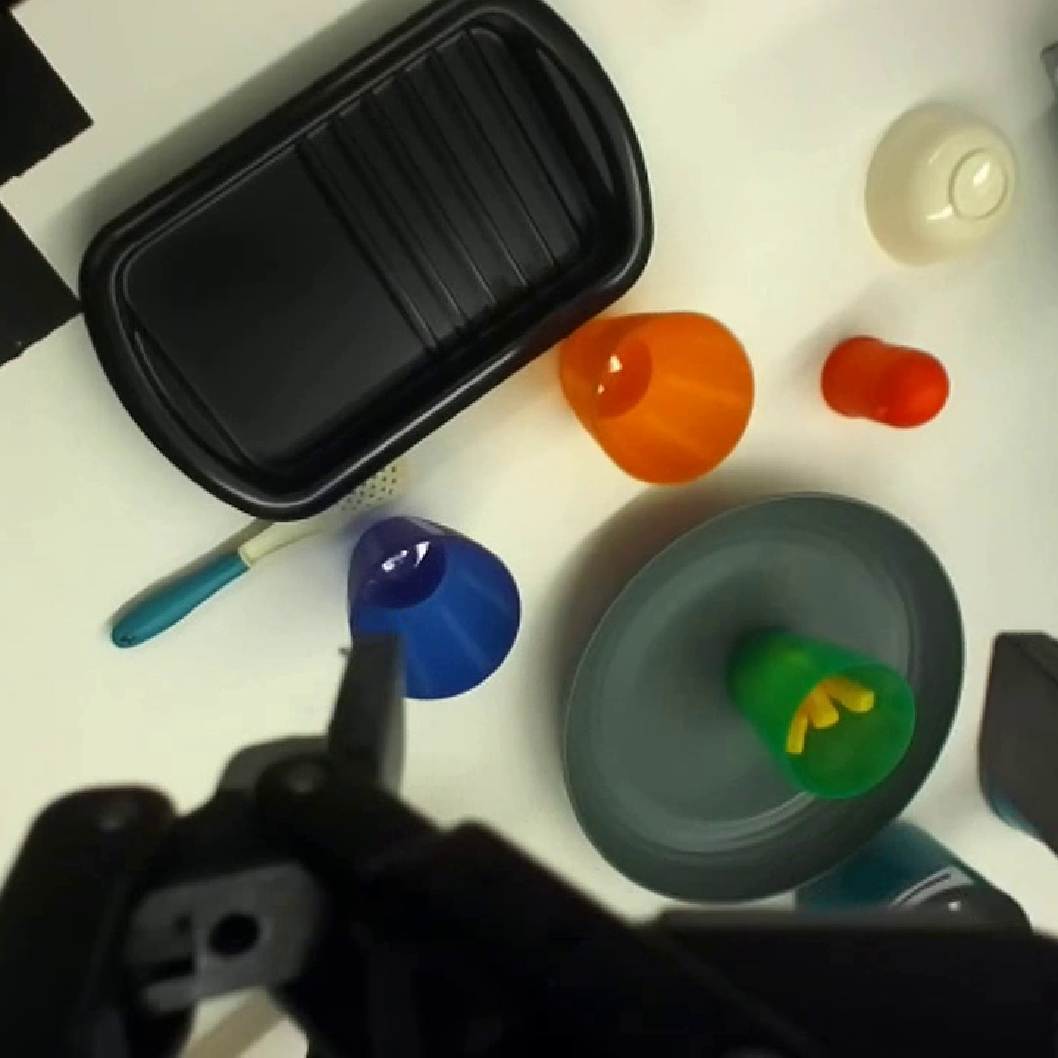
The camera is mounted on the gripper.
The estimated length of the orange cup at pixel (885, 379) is 6.6 centimetres.
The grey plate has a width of 25.5 centimetres.
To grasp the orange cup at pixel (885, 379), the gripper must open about 3.9 centimetres.
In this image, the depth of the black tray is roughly 50.5 centimetres.
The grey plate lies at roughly 62.8 centimetres from the camera.
